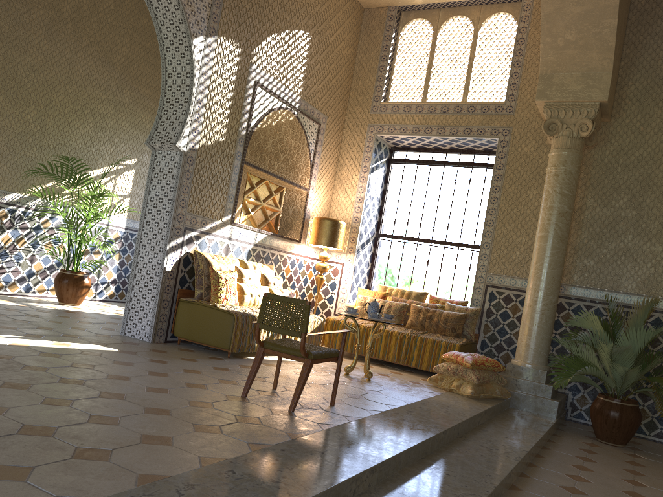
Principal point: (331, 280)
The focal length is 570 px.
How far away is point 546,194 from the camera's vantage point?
1050 centimetres

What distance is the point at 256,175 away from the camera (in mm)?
11333

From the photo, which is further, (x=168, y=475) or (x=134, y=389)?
(x=134, y=389)

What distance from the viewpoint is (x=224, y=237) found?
34.0 ft

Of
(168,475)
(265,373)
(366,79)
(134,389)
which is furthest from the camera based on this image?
(366,79)

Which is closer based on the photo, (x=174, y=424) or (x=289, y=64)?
(x=174, y=424)

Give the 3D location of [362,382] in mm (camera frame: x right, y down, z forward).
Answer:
(485, 1580, 8855)

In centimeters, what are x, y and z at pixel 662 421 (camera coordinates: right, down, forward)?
(582, 248, 1008)

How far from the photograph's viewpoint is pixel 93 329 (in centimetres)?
955

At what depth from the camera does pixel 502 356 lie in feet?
37.6

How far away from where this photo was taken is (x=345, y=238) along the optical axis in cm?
1332

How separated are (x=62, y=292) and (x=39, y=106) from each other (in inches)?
158

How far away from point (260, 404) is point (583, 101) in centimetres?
792

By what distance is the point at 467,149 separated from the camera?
516 inches

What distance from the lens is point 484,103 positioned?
1201cm

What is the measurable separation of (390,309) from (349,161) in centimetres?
383

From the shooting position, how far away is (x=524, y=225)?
11.5 metres

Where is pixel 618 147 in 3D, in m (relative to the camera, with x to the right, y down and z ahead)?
(5.40, -2.51, 10.78)

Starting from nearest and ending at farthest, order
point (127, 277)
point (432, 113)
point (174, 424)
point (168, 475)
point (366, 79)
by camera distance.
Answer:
1. point (168, 475)
2. point (174, 424)
3. point (432, 113)
4. point (366, 79)
5. point (127, 277)

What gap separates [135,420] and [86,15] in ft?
37.6

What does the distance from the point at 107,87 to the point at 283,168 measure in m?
5.34

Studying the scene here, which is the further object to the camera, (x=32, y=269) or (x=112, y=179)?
(x=112, y=179)

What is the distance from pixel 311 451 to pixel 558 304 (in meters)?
7.73
